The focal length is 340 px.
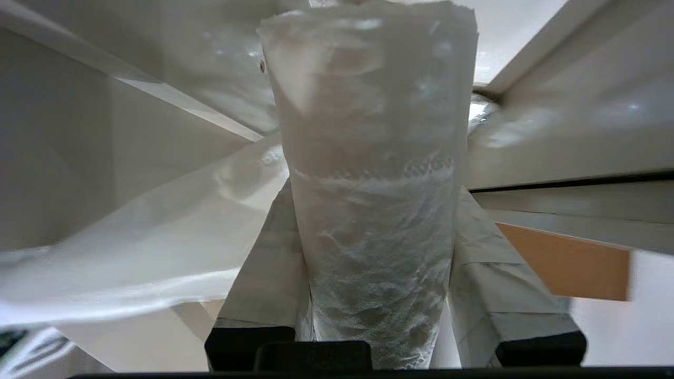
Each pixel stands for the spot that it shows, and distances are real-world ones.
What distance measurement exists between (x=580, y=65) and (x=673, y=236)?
19.9cm

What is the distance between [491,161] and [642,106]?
32.2 centimetres

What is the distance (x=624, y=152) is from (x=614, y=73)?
74mm

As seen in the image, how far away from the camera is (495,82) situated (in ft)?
1.621

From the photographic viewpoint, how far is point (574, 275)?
65.5cm

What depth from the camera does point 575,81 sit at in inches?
12.80

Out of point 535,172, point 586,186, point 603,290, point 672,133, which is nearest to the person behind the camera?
point 672,133

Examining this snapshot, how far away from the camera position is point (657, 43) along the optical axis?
9.05 inches

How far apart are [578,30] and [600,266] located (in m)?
0.516

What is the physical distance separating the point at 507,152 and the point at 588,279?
14.54 inches

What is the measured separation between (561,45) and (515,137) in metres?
0.129

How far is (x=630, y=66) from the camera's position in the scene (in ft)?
0.828

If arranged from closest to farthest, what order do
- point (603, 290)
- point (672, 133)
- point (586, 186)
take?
point (672, 133) < point (586, 186) < point (603, 290)

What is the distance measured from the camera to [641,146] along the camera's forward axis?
8.89 inches

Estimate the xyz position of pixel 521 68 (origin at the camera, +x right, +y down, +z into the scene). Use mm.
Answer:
(238, -163, 439)

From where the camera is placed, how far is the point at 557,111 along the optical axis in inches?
13.83

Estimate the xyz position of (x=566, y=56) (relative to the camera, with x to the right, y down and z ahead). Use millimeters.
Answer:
(240, -144, 353)

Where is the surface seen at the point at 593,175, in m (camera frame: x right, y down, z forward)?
(0.207, -0.015, 0.273)

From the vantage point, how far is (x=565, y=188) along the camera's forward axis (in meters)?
0.326

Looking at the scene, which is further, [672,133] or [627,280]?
[627,280]

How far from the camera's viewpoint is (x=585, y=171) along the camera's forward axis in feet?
0.935
